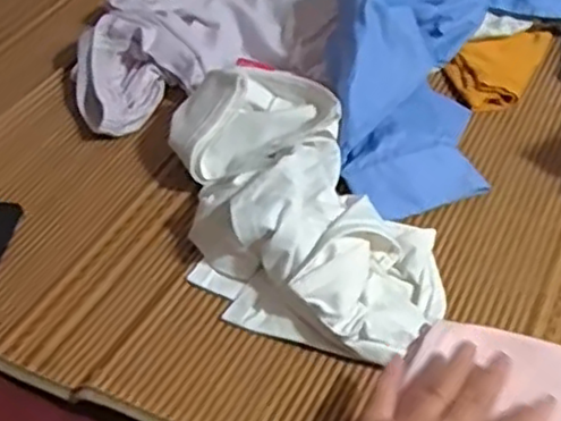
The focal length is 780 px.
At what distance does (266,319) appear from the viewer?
581mm

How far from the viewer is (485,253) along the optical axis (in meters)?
0.62

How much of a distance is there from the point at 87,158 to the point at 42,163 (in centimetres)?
4.6

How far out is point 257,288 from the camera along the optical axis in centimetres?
60.1

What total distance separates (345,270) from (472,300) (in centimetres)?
10.2

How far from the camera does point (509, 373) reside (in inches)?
19.61

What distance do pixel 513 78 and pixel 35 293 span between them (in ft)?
1.61

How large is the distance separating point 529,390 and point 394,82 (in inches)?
12.94

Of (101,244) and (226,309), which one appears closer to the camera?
(226,309)

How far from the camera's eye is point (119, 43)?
81.5 cm

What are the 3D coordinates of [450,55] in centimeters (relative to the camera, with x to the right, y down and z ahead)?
(17.7, -16.2, 80.7)

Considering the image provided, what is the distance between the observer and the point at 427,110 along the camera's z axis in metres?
0.72

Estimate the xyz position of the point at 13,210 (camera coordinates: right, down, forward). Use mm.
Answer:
(-240, 0, 693)

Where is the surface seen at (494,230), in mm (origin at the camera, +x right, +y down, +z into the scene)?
(176, 17, 641)

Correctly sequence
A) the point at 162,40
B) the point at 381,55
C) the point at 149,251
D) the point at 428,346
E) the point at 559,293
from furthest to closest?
the point at 162,40
the point at 381,55
the point at 149,251
the point at 559,293
the point at 428,346

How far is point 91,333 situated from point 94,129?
0.24 meters

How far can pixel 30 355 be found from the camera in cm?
57.7

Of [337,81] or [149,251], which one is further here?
[337,81]

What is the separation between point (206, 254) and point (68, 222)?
141 mm

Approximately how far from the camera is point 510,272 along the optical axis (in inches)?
23.92

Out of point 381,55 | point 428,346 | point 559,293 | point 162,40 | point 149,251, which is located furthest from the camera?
point 162,40

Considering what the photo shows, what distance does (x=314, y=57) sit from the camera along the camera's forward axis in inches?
31.24

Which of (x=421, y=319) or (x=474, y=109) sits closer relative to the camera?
(x=421, y=319)
